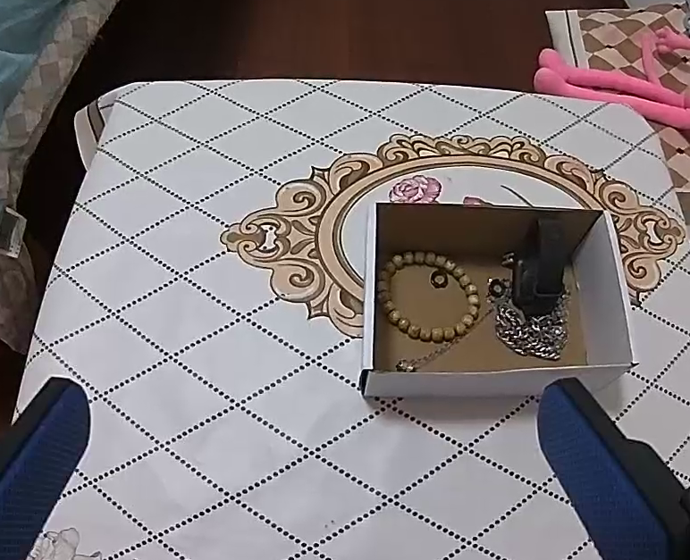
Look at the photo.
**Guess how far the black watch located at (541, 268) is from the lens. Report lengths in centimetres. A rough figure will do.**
Roughly 37cm

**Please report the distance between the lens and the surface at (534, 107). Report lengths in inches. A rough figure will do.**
Roughly 20in

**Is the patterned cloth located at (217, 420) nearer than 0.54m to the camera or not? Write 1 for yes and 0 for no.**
1

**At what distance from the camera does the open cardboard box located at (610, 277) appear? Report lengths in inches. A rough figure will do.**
Roughly 14in

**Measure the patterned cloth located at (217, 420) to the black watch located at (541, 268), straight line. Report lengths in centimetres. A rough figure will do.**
Roughly 25cm

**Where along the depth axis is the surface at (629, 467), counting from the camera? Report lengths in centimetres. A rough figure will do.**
Roughly 8cm

